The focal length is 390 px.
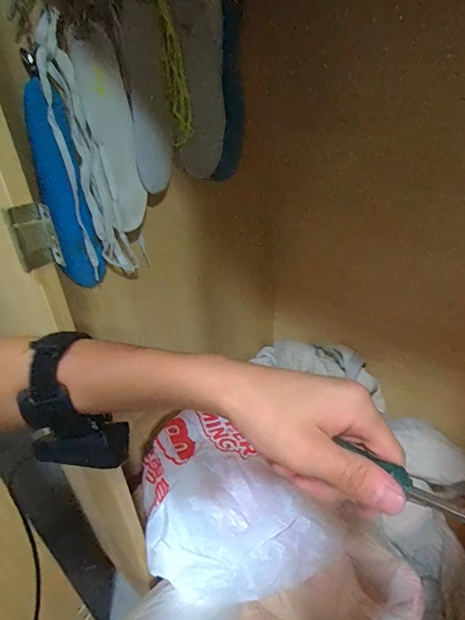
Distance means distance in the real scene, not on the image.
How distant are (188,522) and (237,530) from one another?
74 millimetres

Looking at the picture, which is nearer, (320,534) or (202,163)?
(320,534)

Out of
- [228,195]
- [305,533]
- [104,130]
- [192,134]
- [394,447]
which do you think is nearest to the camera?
[394,447]

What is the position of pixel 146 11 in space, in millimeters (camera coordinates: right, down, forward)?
(-114, -394, 515)

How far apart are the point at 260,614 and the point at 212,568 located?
149 millimetres

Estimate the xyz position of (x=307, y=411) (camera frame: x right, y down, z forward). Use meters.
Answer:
(0.043, 0.059, 0.227)

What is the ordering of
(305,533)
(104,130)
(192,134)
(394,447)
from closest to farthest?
(394,447), (104,130), (305,533), (192,134)

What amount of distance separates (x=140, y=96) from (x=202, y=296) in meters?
0.47

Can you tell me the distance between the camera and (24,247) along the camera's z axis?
301 millimetres

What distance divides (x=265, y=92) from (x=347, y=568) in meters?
0.78

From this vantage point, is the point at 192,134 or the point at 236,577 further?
the point at 192,134

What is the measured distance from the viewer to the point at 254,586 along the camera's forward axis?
543 millimetres

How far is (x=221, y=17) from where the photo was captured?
1.920 feet

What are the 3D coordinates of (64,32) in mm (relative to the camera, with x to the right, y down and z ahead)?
(-189, -312, 440)

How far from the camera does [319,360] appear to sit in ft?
3.06

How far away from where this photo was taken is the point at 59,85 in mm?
453

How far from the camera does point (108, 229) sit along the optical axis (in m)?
0.55

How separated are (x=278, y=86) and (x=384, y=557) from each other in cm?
80.2

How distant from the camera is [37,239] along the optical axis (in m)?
0.31

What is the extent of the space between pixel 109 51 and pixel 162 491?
61.6 centimetres

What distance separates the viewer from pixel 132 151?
21.75 inches

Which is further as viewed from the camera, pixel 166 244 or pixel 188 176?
pixel 166 244

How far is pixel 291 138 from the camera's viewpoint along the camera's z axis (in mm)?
778
